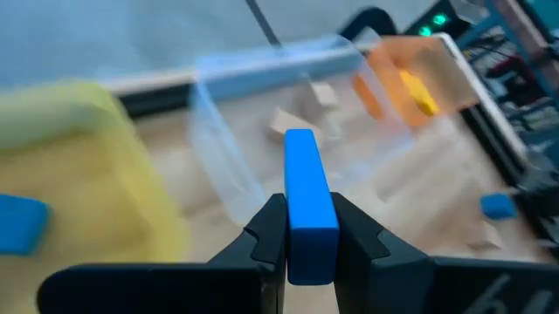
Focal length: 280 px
Q: Suppose you stand behind the camera facing the same way. Which shoulder, right or left, is the yellow bin at (83, 166) farther from?
A: right
Q: If this photo were printed on thin paper, held up to a light and viewed from the back, on which side would the yellow bin at (83, 166) be: left or right?
A: right
